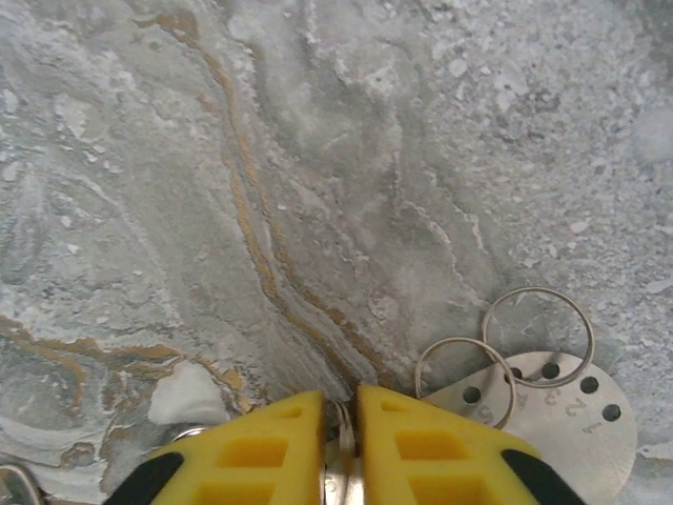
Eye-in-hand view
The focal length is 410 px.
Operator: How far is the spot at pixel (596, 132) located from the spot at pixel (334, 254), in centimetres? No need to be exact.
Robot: I'd say 7 centimeters.
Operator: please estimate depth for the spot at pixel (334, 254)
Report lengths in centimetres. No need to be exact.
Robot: It's roughly 10 centimeters from the lens.
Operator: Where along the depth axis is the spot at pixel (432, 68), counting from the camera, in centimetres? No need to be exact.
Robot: The spot at pixel (432, 68) sits about 9 centimeters away.
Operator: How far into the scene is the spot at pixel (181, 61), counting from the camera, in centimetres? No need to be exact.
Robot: Close to 10 centimeters.
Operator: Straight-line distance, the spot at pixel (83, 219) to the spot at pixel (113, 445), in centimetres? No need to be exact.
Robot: About 6 centimeters.
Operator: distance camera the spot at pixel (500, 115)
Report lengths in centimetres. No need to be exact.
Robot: That's 9 centimeters.
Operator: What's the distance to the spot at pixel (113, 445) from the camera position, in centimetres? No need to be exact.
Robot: I'd estimate 10 centimeters.
